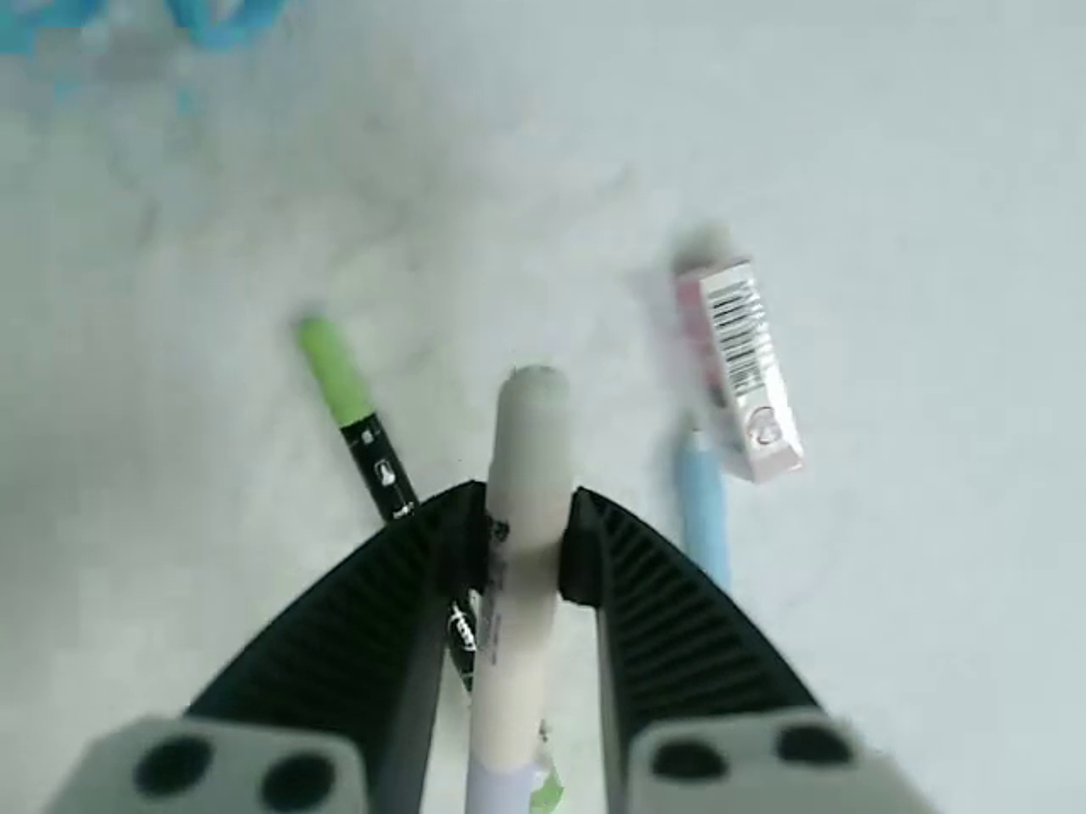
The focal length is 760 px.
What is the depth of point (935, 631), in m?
0.23
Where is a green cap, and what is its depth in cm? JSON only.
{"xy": [348, 407], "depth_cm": 18.6}
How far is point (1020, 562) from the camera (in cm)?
23.8
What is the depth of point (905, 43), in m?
0.21
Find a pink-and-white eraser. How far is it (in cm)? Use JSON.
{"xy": [744, 363], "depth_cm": 20.0}
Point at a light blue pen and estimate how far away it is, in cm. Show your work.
Pixel: (705, 511)
Edge pixels: (680, 513), (726, 508)
Apparent size = sqrt((726 - 680)**2 + (513 - 508)**2) = 46 px
Physical size ~ 1.2 cm
Depth = focal length * physical size / apparent size = 760 * 1.2 / 46 = 19.8 cm
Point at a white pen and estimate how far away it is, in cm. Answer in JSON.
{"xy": [528, 450], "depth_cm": 12.4}
